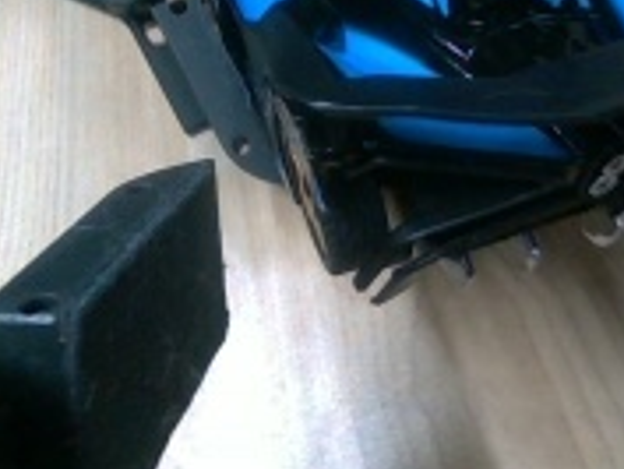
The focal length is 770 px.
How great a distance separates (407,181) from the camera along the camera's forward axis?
0.330 feet

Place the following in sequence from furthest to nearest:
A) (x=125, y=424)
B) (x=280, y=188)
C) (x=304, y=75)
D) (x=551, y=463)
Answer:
(x=280, y=188)
(x=551, y=463)
(x=304, y=75)
(x=125, y=424)

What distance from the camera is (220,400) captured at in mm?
147

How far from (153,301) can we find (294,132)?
0.105 feet

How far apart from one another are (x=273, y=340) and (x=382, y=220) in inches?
2.23

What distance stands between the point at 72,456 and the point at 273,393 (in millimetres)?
74

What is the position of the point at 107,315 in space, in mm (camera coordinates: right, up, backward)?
(-18, -7, -75)

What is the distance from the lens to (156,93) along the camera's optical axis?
0.655 feet

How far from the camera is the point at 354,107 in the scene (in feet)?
0.30

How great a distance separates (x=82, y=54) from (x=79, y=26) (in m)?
0.01

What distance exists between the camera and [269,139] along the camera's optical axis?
0.441 ft

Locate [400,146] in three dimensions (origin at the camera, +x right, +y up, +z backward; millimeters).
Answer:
(11, 11, -97)

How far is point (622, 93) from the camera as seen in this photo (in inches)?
3.30

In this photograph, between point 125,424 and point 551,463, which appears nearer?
point 125,424

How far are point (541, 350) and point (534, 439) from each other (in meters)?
0.01

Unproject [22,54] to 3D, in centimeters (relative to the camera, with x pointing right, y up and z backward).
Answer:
(-8.0, 5.1, -22.6)

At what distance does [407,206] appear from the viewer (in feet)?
0.33

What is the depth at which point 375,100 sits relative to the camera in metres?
0.09

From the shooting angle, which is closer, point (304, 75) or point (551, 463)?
point (304, 75)

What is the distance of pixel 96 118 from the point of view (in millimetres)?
201

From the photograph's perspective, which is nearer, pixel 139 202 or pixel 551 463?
pixel 139 202

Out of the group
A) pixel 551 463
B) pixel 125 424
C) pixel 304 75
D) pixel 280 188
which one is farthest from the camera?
pixel 280 188
